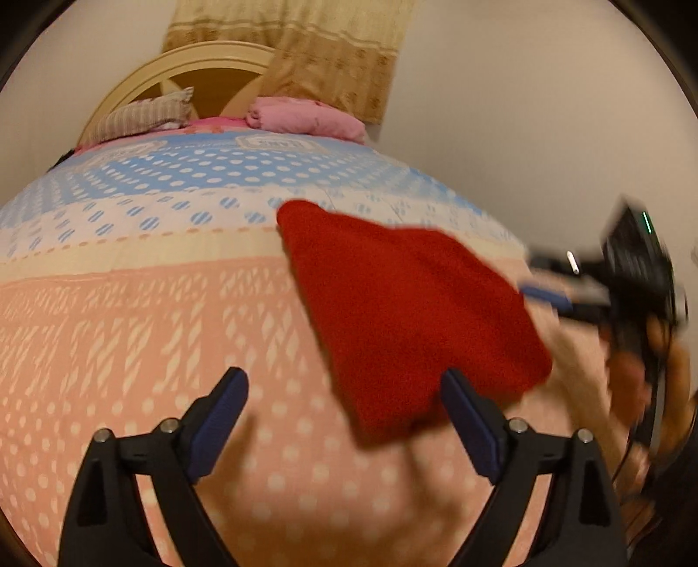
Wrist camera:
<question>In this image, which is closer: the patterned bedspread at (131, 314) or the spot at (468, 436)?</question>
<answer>the spot at (468, 436)</answer>
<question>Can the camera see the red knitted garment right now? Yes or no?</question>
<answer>yes</answer>
